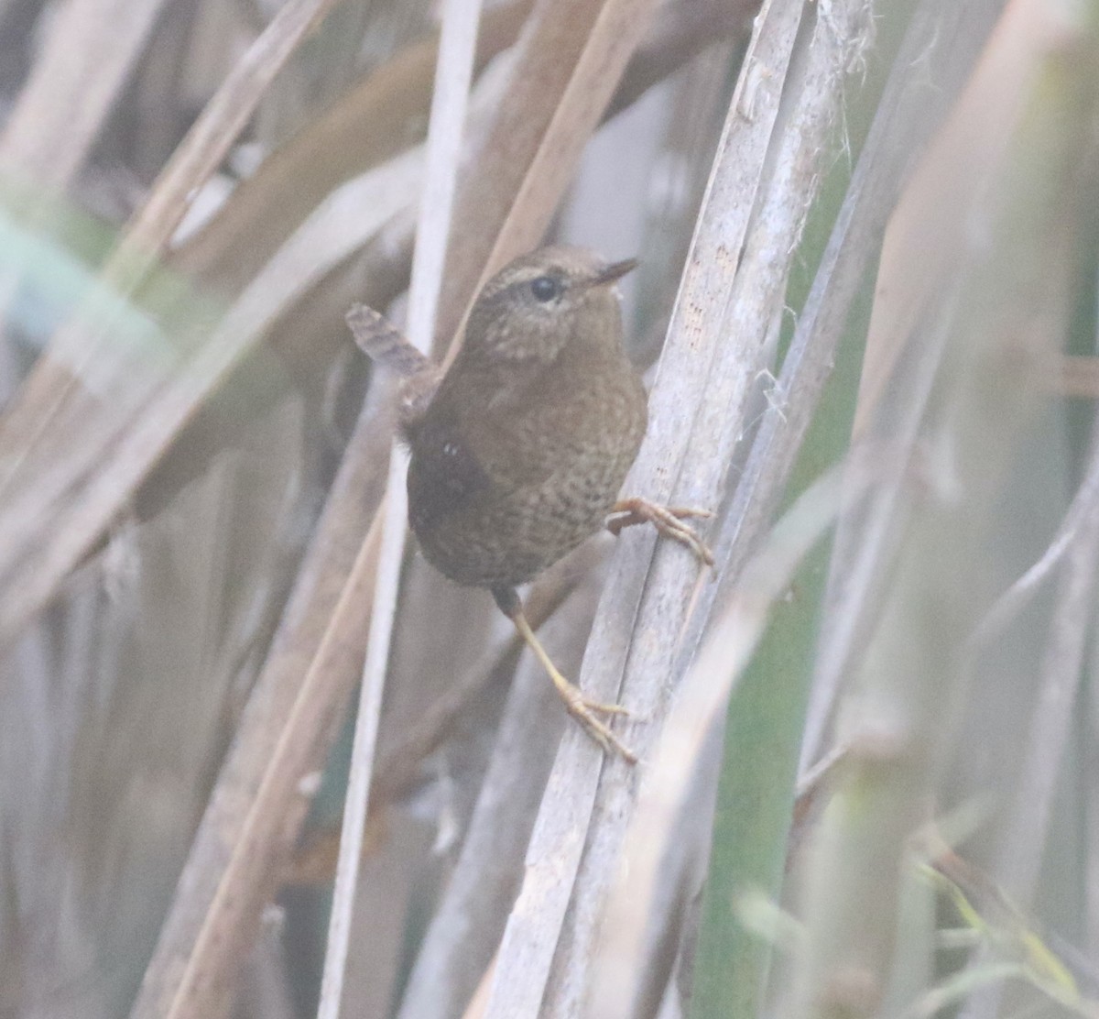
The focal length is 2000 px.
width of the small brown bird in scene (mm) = 39
